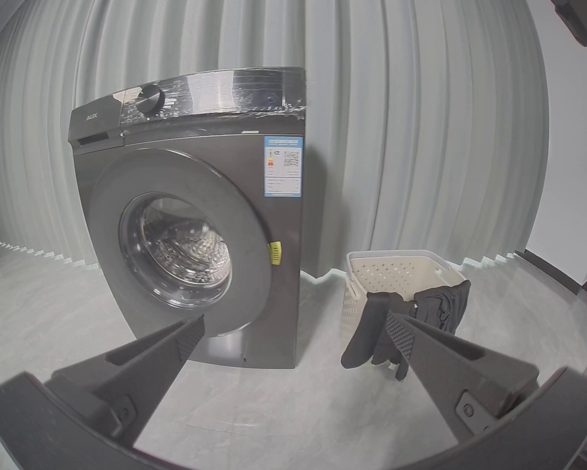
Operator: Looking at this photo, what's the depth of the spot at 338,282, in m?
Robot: Estimated at 1.083 m.
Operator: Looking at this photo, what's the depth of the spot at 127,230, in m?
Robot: Estimated at 0.395 m.
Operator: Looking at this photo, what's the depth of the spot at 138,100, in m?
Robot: Estimated at 0.260 m.
